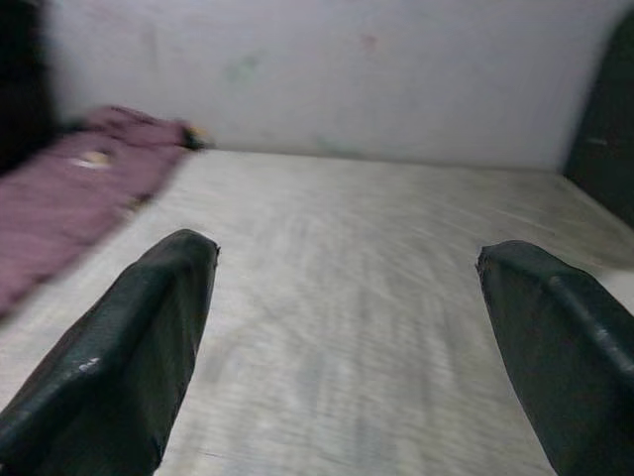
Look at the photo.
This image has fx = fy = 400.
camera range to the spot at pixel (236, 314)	69.2 centimeters
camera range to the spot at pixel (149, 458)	6.9 centimeters
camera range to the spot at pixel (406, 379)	58.6 centimeters
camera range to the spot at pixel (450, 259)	86.9 centimeters
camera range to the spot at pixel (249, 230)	93.8 centimeters
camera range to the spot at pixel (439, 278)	81.0 centimeters
